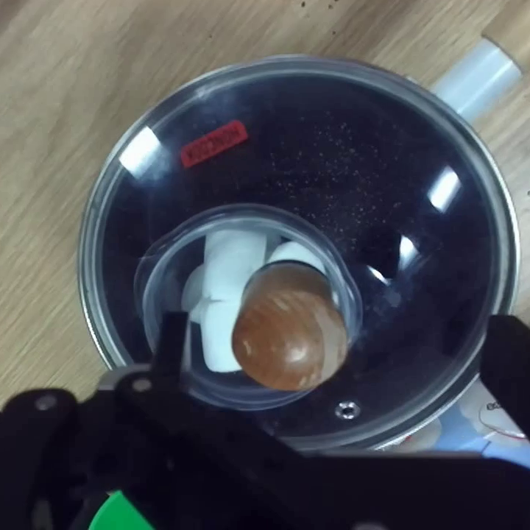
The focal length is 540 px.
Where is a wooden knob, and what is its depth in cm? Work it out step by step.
Pixel: (290, 333)
Opposite edges: (276, 388), (311, 267)
Size in pixels = sqrt((311 - 276)**2 + (388 - 267)**2) = 126 px
Actual size ~ 3.8 cm
Distance = focal length * actual size / size in pixels = 540 * 3.8 / 126 = 16.3 cm
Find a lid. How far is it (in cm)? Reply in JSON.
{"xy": [307, 146], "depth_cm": 18.7}
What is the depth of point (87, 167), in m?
0.28
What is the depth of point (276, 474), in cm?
8.2
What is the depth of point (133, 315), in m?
0.22
